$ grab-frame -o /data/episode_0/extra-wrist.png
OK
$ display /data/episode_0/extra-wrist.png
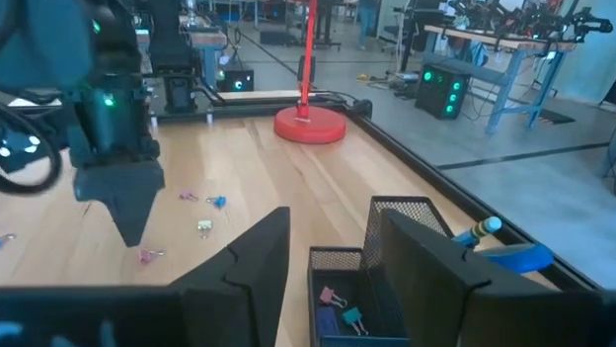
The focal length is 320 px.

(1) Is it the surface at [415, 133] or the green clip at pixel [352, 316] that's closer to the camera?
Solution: The green clip at pixel [352, 316]
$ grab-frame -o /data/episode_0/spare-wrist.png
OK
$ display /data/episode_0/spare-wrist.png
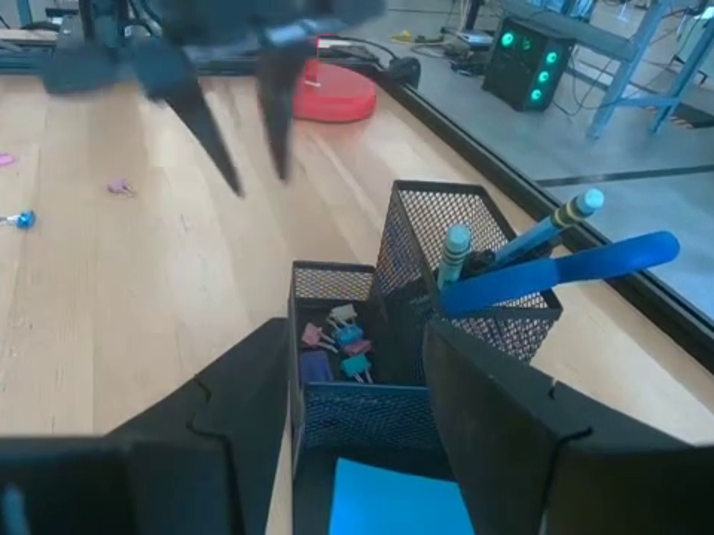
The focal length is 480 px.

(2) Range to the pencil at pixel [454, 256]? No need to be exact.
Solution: 21 centimetres
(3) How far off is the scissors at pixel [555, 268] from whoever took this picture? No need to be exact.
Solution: 18 centimetres
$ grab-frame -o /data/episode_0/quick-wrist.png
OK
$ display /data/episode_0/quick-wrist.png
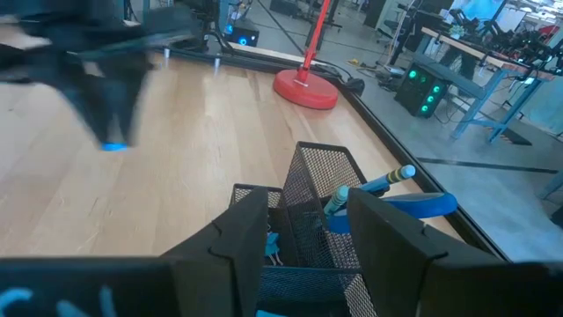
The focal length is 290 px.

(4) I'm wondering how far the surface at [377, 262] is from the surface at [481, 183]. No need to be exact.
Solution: 298 centimetres
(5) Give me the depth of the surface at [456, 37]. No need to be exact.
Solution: 315 centimetres
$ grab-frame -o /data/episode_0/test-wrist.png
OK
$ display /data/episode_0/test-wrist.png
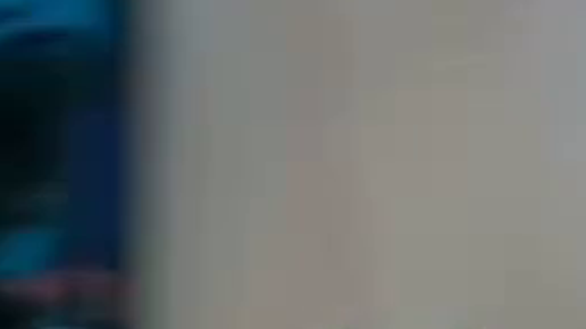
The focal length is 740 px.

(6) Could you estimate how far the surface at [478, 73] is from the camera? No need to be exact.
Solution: 18 centimetres
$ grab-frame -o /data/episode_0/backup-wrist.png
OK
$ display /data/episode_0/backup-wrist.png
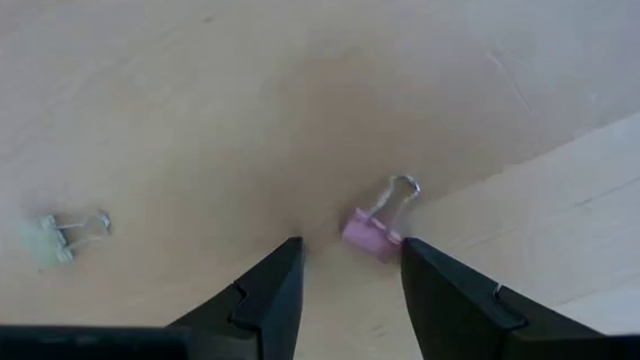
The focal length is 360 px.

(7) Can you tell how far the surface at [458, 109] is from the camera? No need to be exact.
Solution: 10 centimetres
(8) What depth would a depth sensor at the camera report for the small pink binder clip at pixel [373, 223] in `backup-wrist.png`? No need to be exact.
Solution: 11 centimetres
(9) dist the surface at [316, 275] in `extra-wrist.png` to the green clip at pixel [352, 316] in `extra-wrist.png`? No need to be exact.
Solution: 6 centimetres
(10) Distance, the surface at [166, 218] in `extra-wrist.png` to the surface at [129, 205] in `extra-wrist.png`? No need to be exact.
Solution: 11 centimetres
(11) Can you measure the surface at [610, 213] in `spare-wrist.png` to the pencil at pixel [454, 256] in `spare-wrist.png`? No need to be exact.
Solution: 256 centimetres
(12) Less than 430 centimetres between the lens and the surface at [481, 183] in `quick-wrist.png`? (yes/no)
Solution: Yes
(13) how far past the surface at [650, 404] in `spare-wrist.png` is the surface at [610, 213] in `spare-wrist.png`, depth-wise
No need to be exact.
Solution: 215 centimetres
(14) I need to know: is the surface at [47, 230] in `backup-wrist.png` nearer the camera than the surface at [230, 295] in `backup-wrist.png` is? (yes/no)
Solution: No
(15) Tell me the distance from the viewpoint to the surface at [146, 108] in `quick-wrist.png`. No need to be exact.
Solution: 43 centimetres
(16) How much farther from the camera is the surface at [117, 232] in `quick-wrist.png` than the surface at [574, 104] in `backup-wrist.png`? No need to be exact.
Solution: 15 centimetres
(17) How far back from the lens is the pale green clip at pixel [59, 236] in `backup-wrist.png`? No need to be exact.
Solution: 11 centimetres
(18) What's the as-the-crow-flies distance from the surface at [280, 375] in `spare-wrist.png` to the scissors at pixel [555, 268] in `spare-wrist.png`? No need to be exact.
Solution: 13 centimetres
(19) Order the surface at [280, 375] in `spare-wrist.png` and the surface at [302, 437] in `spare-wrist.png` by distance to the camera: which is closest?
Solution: The surface at [280, 375] in `spare-wrist.png`
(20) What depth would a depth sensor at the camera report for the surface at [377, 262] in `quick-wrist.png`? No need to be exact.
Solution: 8 centimetres
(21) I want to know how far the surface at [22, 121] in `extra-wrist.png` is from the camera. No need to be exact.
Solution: 24 centimetres
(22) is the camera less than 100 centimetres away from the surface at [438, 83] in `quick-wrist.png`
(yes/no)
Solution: No
